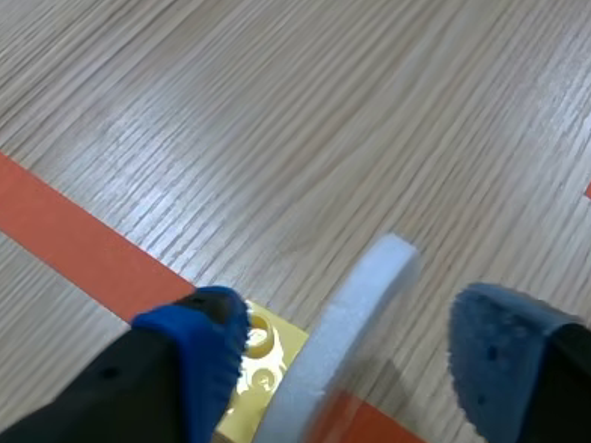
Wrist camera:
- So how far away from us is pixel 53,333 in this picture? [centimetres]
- Pixel 53,333 sits about 17.6 cm away.
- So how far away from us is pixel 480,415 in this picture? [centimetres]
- Pixel 480,415 sits about 12.8 cm away.
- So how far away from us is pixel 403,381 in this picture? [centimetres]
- Pixel 403,381 sits about 16.7 cm away.
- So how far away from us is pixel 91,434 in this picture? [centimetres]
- Pixel 91,434 sits about 8.2 cm away.
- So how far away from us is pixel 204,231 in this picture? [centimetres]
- Pixel 204,231 sits about 19.2 cm away.
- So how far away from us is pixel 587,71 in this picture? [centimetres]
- Pixel 587,71 sits about 21.9 cm away.
